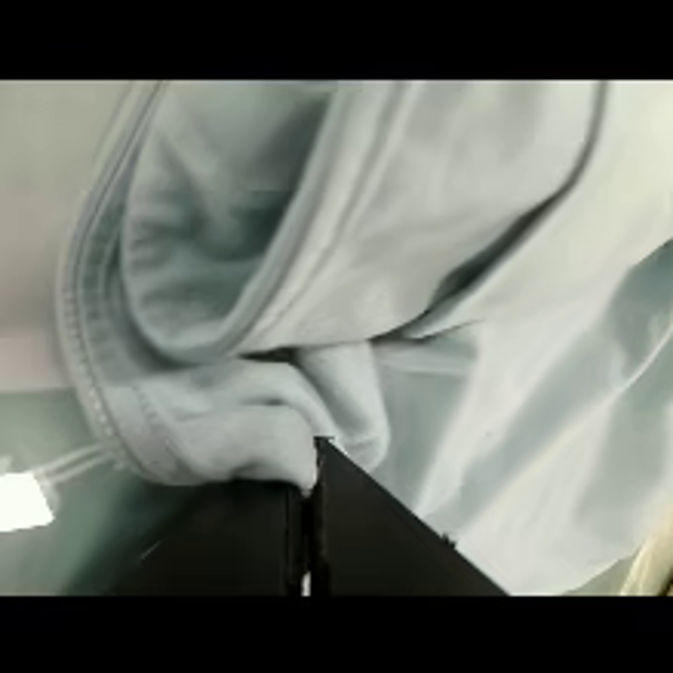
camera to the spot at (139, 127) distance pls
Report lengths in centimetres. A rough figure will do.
14cm.
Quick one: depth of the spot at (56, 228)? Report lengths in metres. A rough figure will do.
0.14m.
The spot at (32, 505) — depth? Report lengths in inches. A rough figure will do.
7in.
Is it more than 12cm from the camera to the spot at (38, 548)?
Yes.
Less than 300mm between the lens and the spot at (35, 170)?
Yes.
